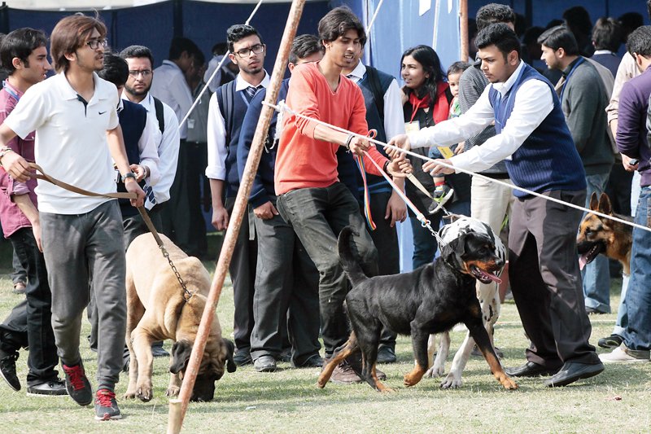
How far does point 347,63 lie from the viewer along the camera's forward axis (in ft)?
39.4

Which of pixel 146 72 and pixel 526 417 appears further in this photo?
pixel 146 72

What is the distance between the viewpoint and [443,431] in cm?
931

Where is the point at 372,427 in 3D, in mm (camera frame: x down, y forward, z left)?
(995, 9539, -221)

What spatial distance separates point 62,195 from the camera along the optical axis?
10172mm

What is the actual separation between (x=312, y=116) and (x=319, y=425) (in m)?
2.52

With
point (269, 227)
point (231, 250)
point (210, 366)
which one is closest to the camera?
point (231, 250)

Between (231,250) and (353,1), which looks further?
(353,1)

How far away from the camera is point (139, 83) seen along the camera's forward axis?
48.3 ft

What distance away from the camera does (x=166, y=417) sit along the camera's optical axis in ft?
33.5

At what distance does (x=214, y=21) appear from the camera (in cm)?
2555

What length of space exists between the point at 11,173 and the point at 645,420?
3243mm

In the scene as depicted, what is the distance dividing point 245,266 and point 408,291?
3240 millimetres

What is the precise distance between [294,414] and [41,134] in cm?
191

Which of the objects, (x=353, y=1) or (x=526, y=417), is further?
(x=353, y=1)

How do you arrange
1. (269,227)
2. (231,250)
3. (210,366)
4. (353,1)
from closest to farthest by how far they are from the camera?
(231,250) → (210,366) → (269,227) → (353,1)

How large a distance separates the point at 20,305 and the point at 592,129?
6791mm

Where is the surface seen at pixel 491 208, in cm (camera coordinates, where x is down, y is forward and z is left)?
(-6, 1403, -115)

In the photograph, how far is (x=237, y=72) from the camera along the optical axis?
25859mm

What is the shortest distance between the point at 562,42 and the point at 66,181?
310 inches

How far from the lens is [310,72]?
12047 mm

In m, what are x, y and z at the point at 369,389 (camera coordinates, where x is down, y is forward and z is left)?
(1.01, 11.78, -0.26)

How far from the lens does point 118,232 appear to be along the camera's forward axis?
1048 centimetres
